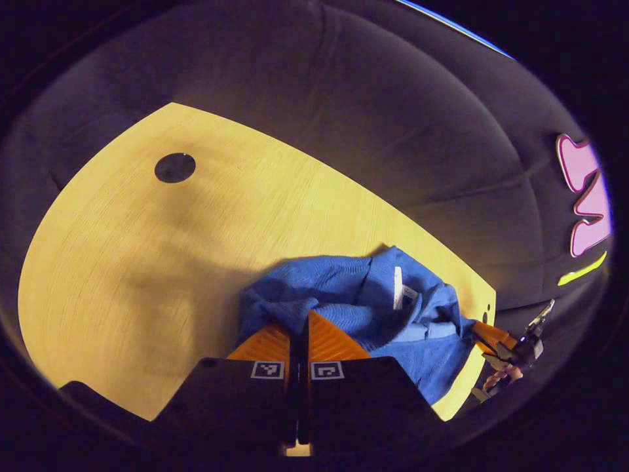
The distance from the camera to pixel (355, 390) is 5.6 cm.
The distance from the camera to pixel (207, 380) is 5.5 cm.
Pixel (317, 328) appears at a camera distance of 11.6 cm.
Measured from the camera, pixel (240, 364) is 7.0 cm away.
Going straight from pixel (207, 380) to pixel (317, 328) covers 7.5 cm.
